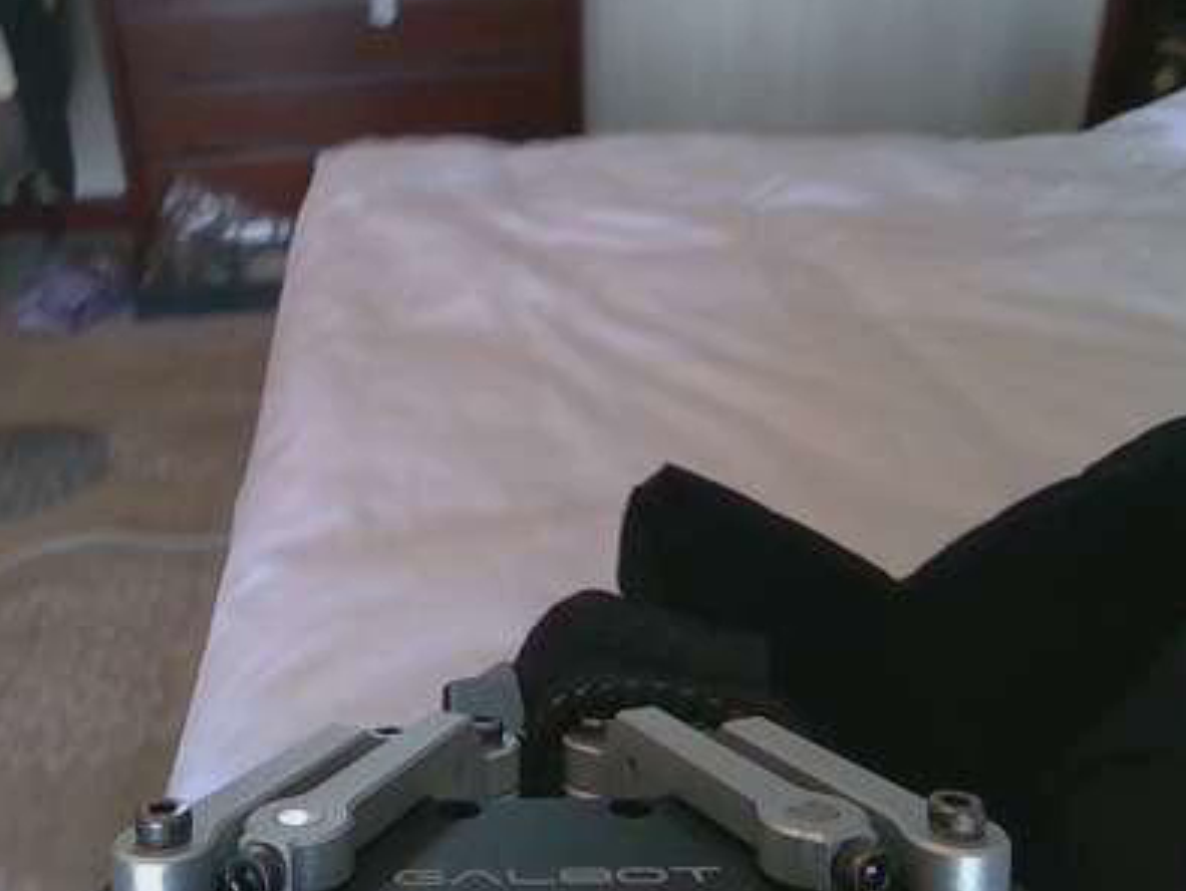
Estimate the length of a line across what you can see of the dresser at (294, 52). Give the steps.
Real size ≈ 114.2 cm
Edges: (111, 83), (578, 6)
Size in pixels = √((578 - 111)² + (83 - 6)²) = 473 px
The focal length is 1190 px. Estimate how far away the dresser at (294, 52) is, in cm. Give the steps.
Distance = focal length · real size / size in pixels = 1190 · 114.2 / 473 = 287.3 cm
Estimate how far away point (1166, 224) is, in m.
1.194
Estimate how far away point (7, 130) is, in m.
2.615
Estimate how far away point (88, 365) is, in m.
2.566
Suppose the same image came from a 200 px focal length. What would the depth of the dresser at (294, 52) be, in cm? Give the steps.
Distance = focal length · real size / size in pixels = 200 · 114.2 / 473 = 48.3 cm
